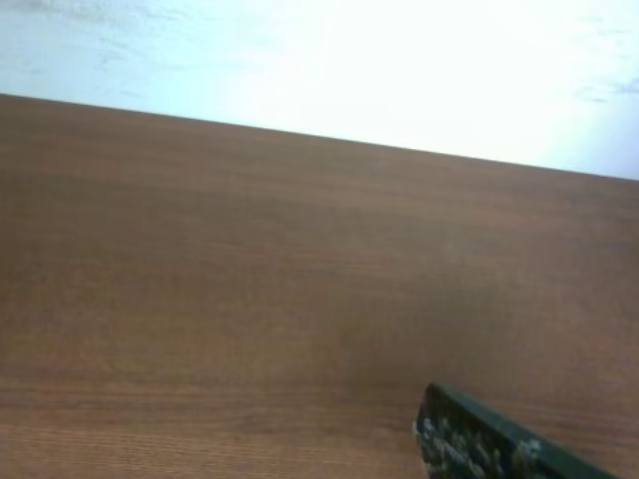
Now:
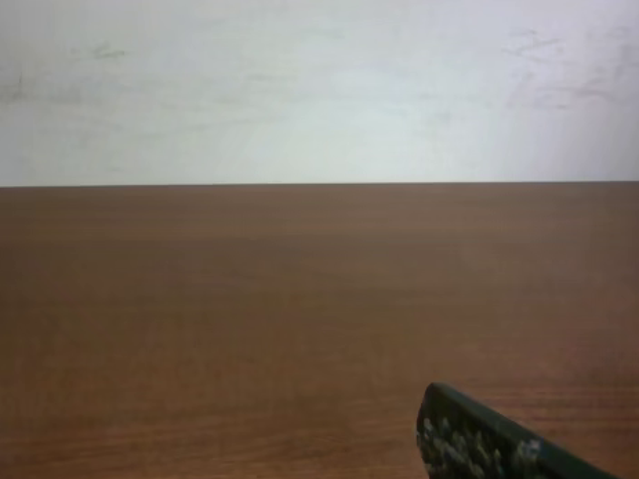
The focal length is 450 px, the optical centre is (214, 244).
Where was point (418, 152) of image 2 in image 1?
[440, 124]
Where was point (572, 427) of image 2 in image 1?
hidden
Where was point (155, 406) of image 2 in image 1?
[146, 372]
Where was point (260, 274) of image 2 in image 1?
[256, 244]
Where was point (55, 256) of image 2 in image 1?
[67, 195]
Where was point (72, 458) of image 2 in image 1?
[75, 412]
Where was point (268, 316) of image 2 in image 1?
[255, 294]
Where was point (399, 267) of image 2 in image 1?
[385, 255]
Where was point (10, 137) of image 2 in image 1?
[26, 46]
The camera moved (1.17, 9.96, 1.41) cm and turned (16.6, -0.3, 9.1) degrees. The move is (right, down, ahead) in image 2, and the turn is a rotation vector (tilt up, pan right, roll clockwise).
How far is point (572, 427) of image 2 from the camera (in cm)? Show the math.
Same point in image 1: hidden, so can't triangulate
Depth by eye ≈ 29.8 cm
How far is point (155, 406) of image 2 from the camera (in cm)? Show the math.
Same point in image 1: (146, 372)
Lens distortion: small
Without the rotation = (146, 372) rotated by (-16.6, 0.3, -9.1) degrees = (174, 541)
Parallax in y = 541 - 406 = 135 px
Pixels from centre = 541 - 244 = 297 px
Depth = (focal length · move down - pixels from centre · move ahead) / parallax = (450 · 9.96 - 297 · 1.41) / 135 = (4482 - 418.77) / 135 = 4063.23 / 135 = 30.1 cm
